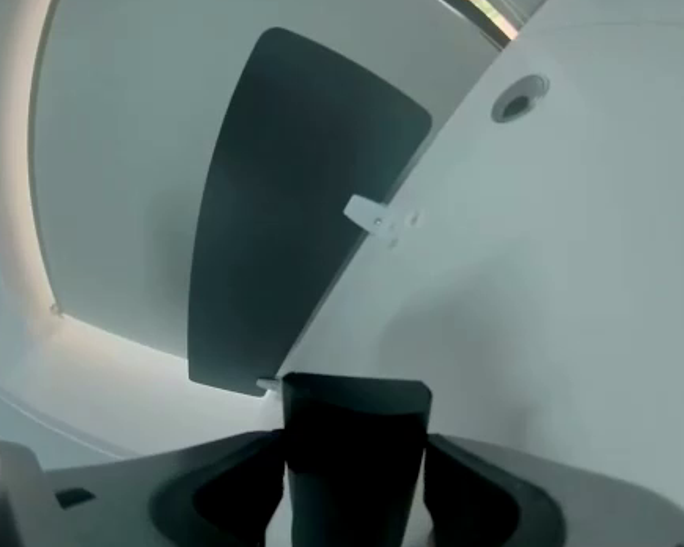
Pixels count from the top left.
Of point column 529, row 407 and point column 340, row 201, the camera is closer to point column 529, row 407.
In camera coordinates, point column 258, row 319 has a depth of 18.5 inches.
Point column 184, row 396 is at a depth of 29.5 inches.
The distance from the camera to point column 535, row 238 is 4.9 inches.
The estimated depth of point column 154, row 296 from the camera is 25.5 inches.
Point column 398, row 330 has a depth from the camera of 8.6 inches.
